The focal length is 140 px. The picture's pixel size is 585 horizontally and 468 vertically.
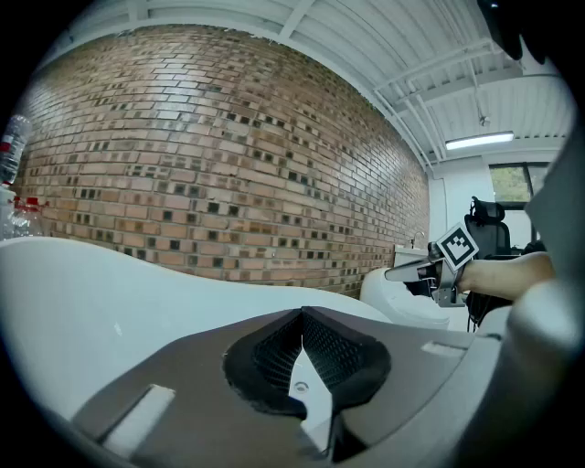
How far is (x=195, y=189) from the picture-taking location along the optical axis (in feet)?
1.637

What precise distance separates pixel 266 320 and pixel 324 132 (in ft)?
3.454

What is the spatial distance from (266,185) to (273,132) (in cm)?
30.4

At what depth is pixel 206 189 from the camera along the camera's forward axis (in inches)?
20.51

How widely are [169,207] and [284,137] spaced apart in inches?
26.20

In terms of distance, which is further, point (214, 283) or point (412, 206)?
point (412, 206)

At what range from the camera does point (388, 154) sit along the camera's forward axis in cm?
121.6

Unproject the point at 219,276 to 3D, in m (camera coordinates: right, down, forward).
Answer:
(-0.340, 0.191, 0.566)

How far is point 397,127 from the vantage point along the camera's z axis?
1409mm

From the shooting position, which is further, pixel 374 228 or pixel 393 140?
pixel 393 140

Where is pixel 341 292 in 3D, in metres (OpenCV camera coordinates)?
(0.338, 0.420, 0.932)

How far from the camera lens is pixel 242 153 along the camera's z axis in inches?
22.73

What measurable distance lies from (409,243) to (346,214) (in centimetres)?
110.2

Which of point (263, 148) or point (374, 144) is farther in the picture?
point (374, 144)

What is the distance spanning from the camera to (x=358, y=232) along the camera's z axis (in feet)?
3.203

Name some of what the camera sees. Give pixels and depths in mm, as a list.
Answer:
- red-brown brick wall (228, 136): 537 mm

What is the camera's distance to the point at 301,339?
0.326 ft

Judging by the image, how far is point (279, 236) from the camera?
0.690m
